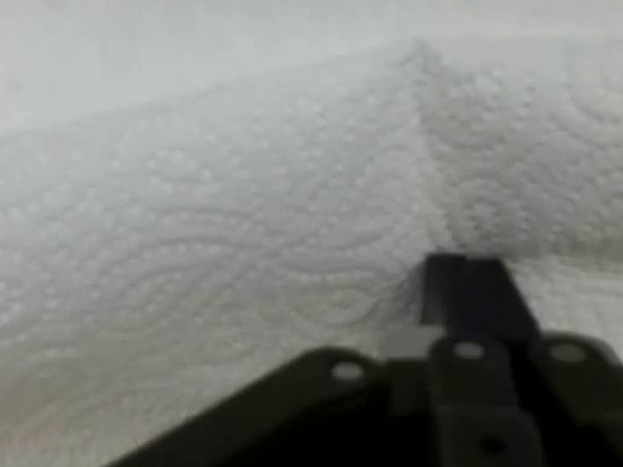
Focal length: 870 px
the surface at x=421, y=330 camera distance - 16.4 cm
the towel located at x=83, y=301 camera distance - 15.5 cm
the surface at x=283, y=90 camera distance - 15.4 cm
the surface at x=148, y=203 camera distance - 15.3 cm
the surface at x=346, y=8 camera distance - 15.8 cm
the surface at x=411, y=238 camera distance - 16.1 cm
